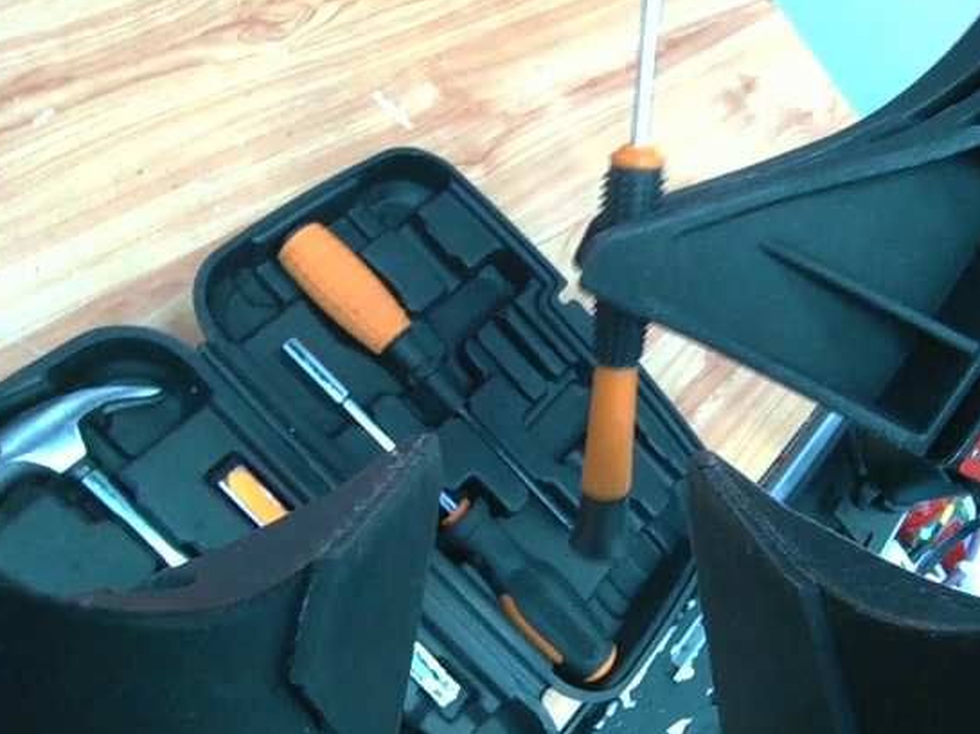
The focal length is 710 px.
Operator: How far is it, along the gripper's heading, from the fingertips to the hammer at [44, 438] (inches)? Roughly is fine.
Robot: 2 in.
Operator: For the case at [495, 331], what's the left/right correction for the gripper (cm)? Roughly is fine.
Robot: That's 4 cm to the left.
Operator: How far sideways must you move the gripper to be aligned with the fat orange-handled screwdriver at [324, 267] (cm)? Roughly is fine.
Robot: 11 cm to the left, more or less.
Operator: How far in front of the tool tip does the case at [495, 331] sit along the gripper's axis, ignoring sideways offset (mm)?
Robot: It's 150 mm.
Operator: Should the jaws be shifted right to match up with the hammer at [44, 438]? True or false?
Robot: false
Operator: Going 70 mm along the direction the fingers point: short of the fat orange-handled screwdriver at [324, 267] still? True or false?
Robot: true
